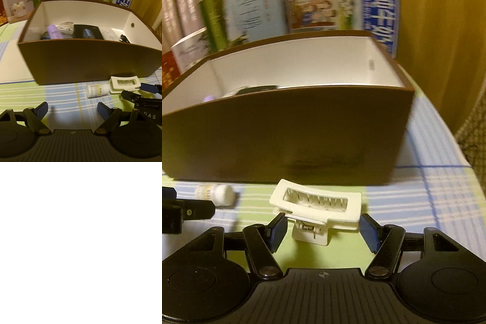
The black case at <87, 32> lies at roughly 24 cm from the camera.
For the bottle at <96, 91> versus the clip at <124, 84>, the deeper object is the clip.
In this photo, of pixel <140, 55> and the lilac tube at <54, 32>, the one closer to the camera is pixel <140, 55>.
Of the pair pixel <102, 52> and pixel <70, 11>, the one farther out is pixel <70, 11>.
